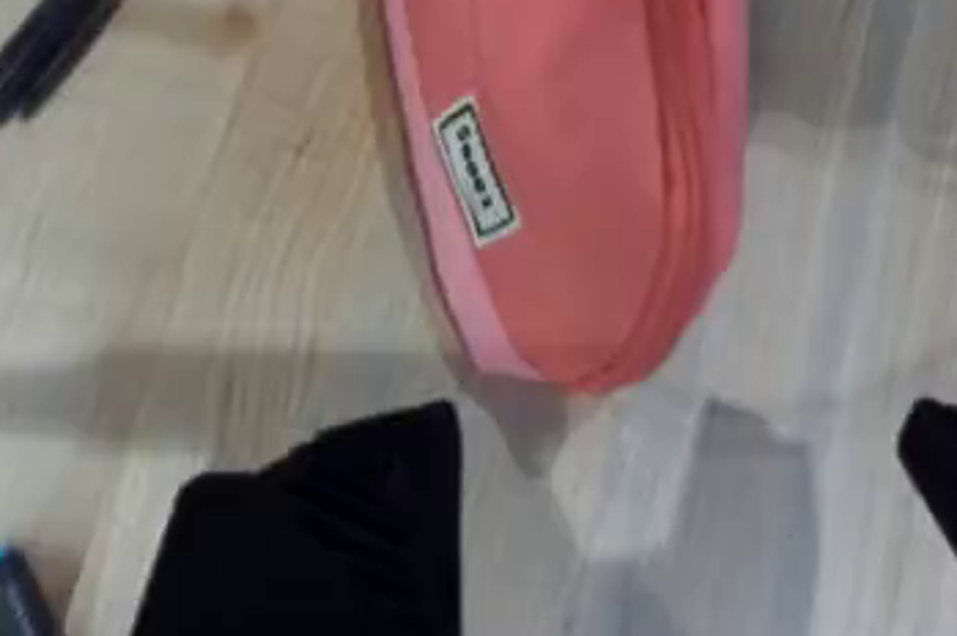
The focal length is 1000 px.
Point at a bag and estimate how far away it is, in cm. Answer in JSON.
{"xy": [552, 116], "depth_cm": 24.7}
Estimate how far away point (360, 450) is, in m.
0.146
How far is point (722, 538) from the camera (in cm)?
30.8
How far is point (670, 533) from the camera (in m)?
0.306
